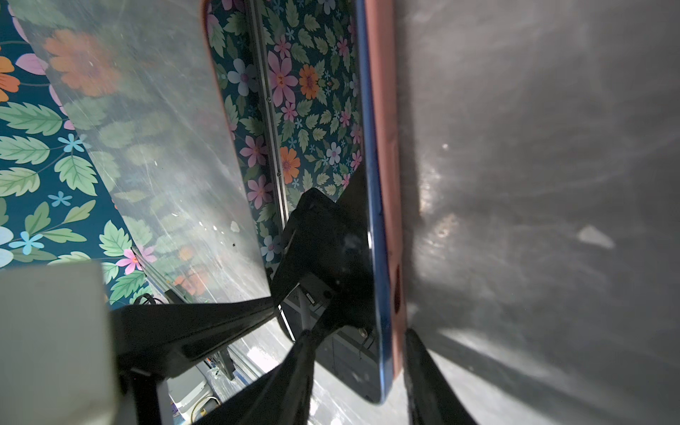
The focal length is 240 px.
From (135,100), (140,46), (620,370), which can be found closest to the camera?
(620,370)

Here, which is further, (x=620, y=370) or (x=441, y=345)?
(x=441, y=345)

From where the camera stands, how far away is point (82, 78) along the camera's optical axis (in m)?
0.254

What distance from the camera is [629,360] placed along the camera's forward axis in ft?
0.187

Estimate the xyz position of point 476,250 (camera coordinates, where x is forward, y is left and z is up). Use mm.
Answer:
(69, -35, -12)

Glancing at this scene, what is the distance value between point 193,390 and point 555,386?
31.00 inches

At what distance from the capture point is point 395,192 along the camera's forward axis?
7.4cm

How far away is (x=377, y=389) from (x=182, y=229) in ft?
0.807

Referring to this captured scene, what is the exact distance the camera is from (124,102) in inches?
8.00

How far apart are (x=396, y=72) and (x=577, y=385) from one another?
3.75 inches

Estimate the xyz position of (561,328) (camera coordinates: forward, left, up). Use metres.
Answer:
(0.063, -0.055, -0.031)

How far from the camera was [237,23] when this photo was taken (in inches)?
3.35

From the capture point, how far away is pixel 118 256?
54.3 centimetres

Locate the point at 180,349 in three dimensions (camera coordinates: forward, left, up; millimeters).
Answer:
(115, 85, -65)

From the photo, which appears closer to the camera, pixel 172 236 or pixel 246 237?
pixel 246 237

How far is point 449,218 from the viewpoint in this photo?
0.070 m

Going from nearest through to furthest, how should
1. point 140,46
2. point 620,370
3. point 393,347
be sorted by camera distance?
point 620,370
point 393,347
point 140,46

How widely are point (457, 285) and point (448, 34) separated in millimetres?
66

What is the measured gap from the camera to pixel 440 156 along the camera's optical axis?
6.5 centimetres

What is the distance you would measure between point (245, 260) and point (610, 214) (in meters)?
0.188

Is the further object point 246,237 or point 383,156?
point 246,237

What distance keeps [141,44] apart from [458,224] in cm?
20.1

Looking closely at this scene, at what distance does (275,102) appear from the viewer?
3.69 inches
